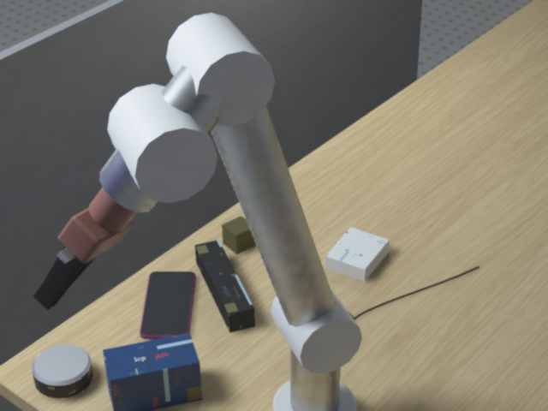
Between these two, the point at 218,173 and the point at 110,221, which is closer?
the point at 110,221

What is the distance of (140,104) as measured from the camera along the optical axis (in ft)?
3.904

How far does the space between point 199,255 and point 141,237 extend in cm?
54.6

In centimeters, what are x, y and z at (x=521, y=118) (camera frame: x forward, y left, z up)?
(226.5, -48.2, 17.0)

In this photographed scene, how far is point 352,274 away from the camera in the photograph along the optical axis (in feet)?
6.140

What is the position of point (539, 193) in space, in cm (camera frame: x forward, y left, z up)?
(205.9, -47.2, 2.1)

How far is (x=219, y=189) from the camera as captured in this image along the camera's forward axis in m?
2.551

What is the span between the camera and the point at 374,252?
1.887 meters

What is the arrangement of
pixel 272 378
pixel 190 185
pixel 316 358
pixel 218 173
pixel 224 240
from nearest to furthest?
pixel 190 185, pixel 316 358, pixel 272 378, pixel 224 240, pixel 218 173

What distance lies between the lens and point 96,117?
84.81 inches

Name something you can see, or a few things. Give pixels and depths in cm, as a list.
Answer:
- block (237, 235): 190.6 cm

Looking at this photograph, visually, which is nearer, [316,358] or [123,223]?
[123,223]

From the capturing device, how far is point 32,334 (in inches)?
88.36

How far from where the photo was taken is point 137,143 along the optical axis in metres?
1.156

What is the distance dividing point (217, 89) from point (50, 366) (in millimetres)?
641

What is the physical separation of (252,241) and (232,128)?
0.694m

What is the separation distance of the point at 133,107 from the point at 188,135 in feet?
0.250

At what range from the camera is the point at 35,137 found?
205.1 centimetres
